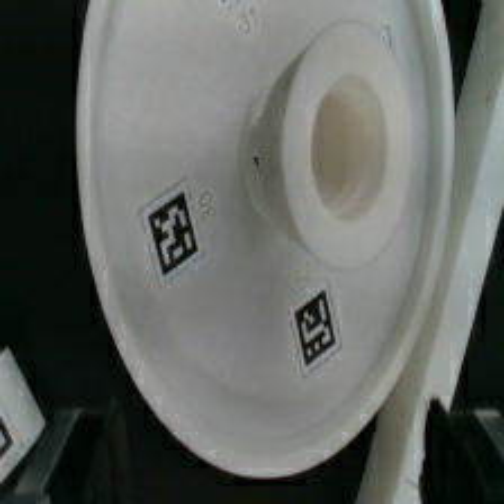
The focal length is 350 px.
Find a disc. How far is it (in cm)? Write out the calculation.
Position in the image: (264, 358)
Edges: (88, 238), (442, 238)
Apparent size = 442 - 88 = 354 px
True size ~ 19.5 cm
Distance = focal length * true size / apparent size = 350 * 19.5 / 354 = 19.3 cm
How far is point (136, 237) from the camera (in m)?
0.191
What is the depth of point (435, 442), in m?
0.081
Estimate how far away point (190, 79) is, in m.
0.190
